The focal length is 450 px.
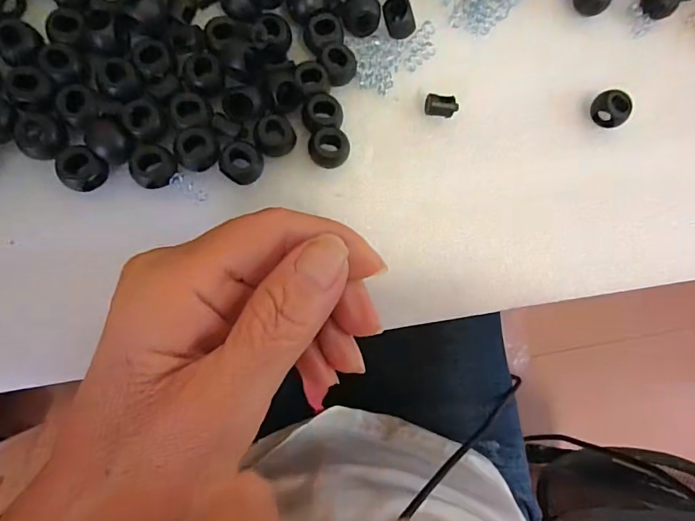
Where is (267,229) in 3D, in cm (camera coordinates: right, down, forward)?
(-2.4, -1.0, 14.0)

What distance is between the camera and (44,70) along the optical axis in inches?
7.08

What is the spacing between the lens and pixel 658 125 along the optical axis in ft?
0.750

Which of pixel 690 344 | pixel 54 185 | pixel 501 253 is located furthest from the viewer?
pixel 690 344

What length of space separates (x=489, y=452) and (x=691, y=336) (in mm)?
1214

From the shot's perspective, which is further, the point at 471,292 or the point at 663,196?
the point at 663,196

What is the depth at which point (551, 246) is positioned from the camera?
21.3 cm

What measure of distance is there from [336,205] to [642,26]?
187 mm

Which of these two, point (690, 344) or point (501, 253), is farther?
point (690, 344)

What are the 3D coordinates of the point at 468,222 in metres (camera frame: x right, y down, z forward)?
(0.056, -0.018, 0.208)

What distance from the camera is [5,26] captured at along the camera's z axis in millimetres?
179

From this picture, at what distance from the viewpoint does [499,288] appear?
0.207 meters

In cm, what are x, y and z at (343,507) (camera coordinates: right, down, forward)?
(-0.2, 14.5, 26.5)

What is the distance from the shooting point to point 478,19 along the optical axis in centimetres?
21.9

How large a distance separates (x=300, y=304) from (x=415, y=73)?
13.7cm

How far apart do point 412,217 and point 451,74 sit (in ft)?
0.236

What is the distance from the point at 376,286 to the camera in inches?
7.96

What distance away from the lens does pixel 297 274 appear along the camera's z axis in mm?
134

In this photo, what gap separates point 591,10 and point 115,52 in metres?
0.221

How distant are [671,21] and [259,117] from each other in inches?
8.71

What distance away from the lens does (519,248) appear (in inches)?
8.28

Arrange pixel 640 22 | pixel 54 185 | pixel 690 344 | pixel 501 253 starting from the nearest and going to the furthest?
pixel 54 185
pixel 501 253
pixel 640 22
pixel 690 344
